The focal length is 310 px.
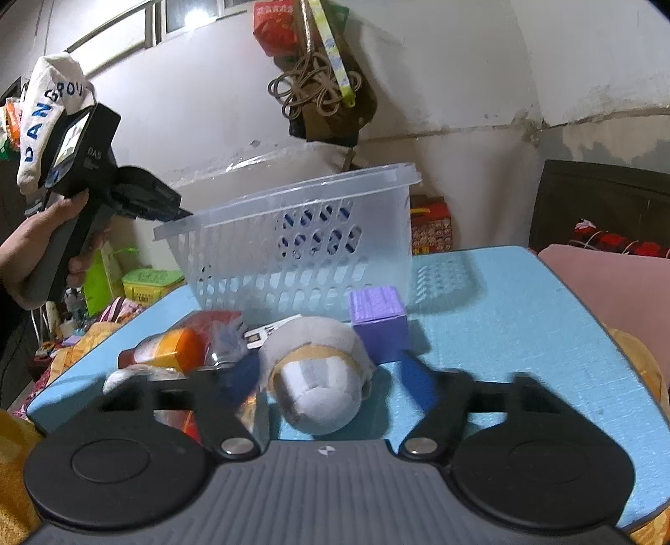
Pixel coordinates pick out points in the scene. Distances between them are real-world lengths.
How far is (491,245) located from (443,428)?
52.83 inches

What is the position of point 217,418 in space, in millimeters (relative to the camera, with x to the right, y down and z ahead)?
(-28, 33, 67)

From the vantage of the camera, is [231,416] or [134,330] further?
[134,330]

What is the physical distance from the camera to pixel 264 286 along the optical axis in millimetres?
300

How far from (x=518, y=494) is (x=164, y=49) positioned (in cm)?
158.5

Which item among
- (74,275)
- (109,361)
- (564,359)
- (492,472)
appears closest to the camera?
(492,472)

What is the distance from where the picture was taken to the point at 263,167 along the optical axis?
1.126m

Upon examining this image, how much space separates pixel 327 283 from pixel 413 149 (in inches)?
39.94

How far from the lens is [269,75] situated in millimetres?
1004

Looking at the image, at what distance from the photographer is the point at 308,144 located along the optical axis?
3.600 feet

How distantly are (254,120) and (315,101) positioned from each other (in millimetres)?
352

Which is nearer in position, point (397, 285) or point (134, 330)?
point (397, 285)

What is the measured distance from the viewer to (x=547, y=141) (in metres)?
1.013

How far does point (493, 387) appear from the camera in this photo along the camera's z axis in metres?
0.079

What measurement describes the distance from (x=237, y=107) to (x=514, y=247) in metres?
1.116

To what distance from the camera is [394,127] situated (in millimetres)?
1073

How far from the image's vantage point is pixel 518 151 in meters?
1.071

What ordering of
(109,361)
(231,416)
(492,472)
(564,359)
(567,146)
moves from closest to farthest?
(492,472) < (231,416) < (564,359) < (109,361) < (567,146)

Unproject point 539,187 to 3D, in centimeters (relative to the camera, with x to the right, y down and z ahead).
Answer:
(89.6, -40.6, 108.9)

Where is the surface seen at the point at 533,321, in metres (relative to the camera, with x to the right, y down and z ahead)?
(0.167, 0.034, 0.219)

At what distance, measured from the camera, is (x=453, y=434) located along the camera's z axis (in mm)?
60

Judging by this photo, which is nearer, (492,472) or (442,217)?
(492,472)

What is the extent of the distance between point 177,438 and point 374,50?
51.96 inches
